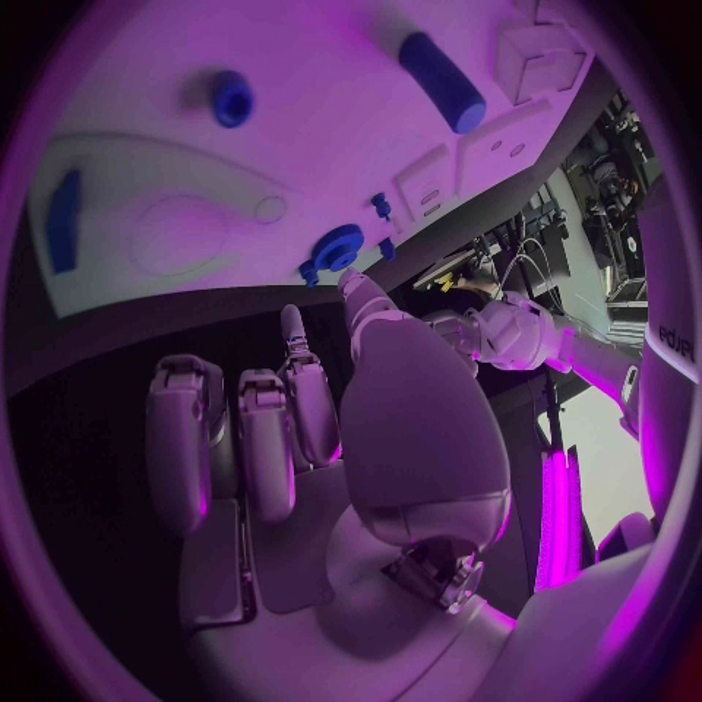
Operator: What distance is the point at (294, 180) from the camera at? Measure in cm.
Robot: Roughly 10.4 cm.
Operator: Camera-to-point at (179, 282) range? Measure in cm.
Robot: Roughly 12.0 cm.
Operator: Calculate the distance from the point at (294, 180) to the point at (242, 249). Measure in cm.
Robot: Roughly 6.4 cm.
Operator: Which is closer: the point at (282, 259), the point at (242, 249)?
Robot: The point at (242, 249).
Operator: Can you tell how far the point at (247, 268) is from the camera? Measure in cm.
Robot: Roughly 16.5 cm.
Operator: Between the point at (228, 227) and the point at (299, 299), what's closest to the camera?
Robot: The point at (228, 227).
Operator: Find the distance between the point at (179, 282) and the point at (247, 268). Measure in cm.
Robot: Roughly 6.4 cm.
